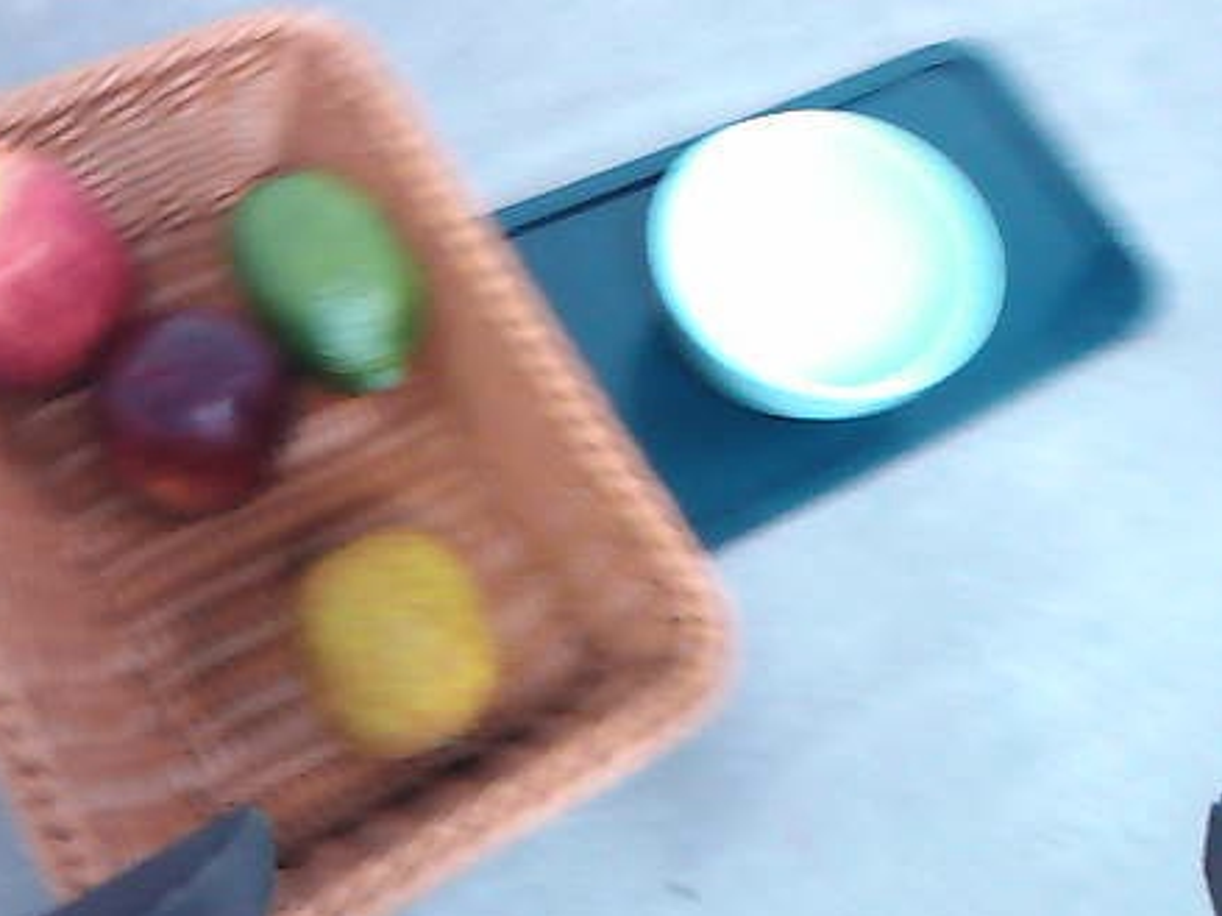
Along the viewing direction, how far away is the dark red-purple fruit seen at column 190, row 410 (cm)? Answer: It's about 37.9 centimetres away.
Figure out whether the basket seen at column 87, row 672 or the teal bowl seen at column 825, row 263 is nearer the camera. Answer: The basket is closest.
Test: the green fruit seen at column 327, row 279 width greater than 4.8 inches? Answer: Nope.
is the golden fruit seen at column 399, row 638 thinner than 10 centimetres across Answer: Yep.
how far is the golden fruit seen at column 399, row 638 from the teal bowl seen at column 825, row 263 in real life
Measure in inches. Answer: Roughly 9.2 inches.
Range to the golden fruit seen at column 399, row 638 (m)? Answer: Around 0.373 metres.
